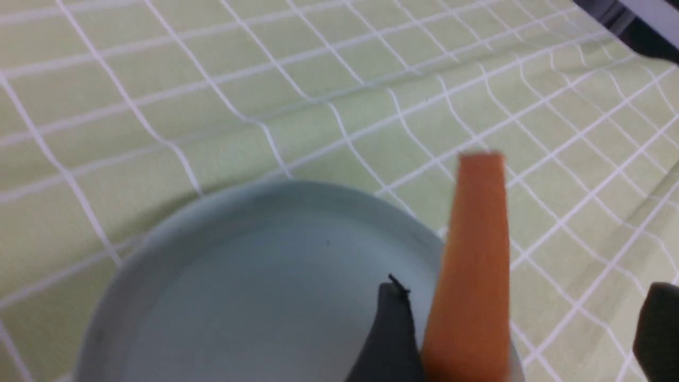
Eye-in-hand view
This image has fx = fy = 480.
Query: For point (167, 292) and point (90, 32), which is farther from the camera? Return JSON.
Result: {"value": "point (90, 32)"}
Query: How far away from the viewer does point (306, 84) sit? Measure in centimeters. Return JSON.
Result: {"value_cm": 32.5}
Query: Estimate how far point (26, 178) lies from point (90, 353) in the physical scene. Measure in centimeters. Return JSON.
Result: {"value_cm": 9.5}
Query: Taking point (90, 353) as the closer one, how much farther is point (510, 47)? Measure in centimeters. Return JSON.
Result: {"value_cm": 27.3}
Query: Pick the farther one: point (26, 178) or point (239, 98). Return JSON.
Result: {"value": "point (239, 98)"}
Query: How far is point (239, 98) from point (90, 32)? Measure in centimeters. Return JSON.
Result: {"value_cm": 9.4}
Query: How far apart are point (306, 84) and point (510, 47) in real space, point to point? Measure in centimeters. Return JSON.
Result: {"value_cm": 23.0}
